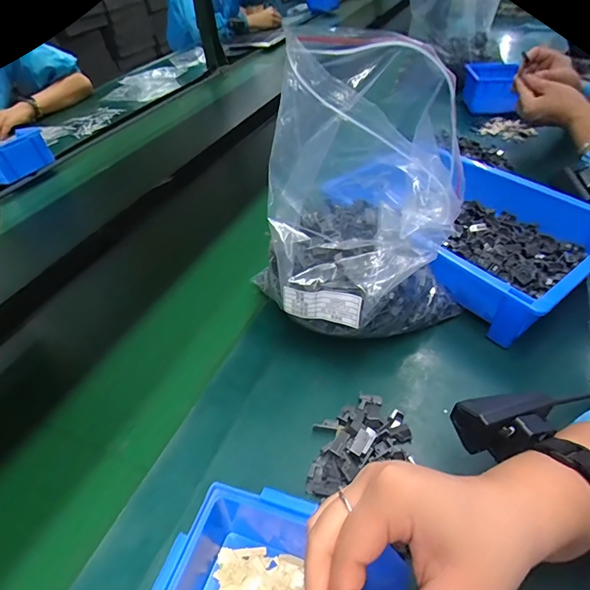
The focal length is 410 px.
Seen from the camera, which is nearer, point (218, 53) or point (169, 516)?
point (169, 516)

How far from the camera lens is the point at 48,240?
0.840m

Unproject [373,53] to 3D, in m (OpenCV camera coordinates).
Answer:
(0.061, -0.187, 0.314)

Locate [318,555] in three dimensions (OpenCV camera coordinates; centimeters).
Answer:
(1.2, 13.4, 20.9)

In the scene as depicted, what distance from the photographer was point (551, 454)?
0.250 metres

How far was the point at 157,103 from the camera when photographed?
1171mm

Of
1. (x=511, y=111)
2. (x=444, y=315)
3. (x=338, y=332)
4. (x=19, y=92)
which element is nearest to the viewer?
(x=338, y=332)

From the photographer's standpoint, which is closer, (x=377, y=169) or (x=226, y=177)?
(x=377, y=169)

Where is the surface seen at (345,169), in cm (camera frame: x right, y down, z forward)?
(5.6, -14.0, 45.4)

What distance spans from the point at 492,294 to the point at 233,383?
0.273 m

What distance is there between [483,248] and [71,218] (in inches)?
31.16

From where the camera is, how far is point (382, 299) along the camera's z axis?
378 millimetres

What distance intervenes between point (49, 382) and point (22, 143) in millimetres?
513

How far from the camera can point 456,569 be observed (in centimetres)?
18.4

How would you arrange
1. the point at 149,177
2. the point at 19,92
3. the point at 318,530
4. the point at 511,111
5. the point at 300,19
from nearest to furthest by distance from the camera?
the point at 318,530 < the point at 511,111 < the point at 149,177 < the point at 19,92 < the point at 300,19

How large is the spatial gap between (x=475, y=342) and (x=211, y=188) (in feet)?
3.055

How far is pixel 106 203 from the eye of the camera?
86.9cm

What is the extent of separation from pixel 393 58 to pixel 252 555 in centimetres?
39.9

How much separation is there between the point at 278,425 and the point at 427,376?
15.4 cm

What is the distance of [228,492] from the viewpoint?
0.271 meters

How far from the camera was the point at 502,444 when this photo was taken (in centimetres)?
28.0

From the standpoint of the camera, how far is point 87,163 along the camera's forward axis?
85.3 cm
